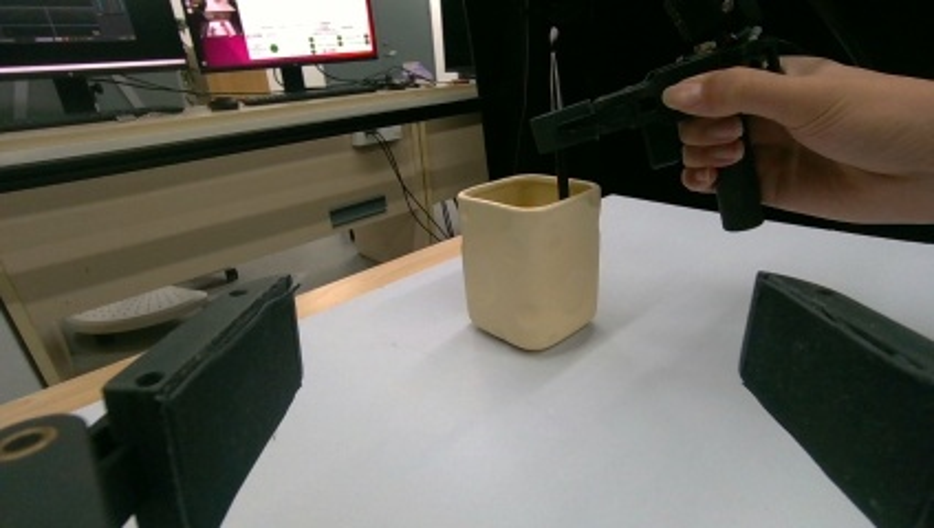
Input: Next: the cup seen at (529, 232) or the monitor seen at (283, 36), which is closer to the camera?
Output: the cup
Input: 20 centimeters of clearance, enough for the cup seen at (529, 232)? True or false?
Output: true
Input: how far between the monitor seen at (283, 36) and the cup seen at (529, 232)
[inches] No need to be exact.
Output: 64 inches
